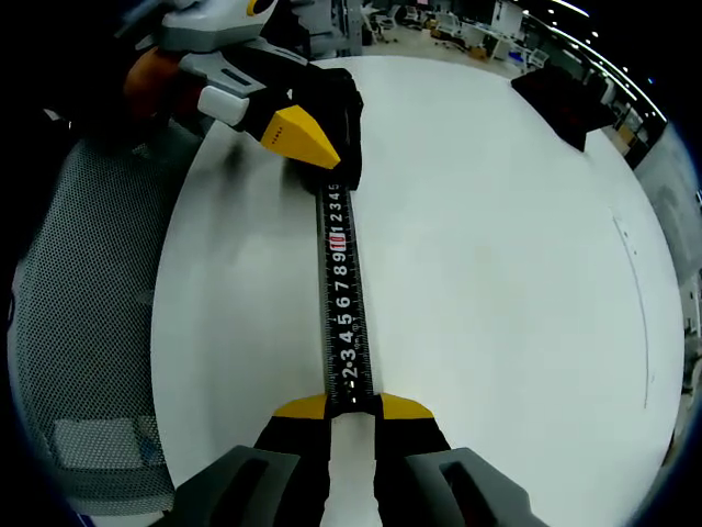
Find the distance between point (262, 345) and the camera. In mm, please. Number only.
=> 139
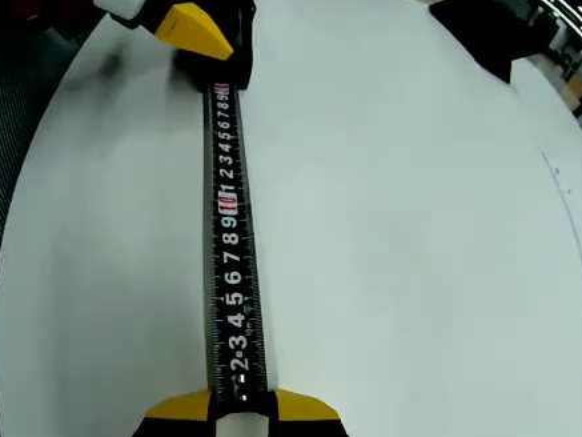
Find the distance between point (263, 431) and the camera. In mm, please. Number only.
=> 109
